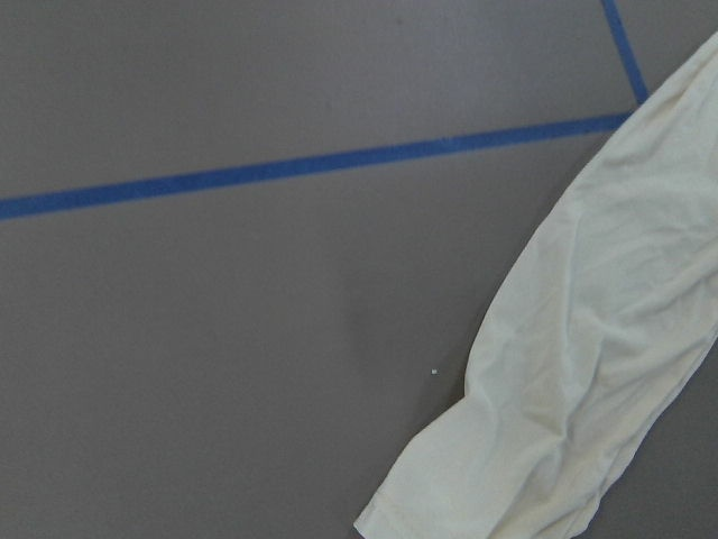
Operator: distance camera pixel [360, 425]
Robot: 24.7 centimeters.
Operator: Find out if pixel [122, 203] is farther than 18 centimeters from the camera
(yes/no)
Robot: yes
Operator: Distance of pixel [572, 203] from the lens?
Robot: Looks like 28.7 centimeters.
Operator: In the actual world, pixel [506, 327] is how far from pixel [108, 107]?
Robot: 22.8 centimeters
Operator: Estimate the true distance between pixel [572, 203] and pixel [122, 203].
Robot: 23.3 centimeters
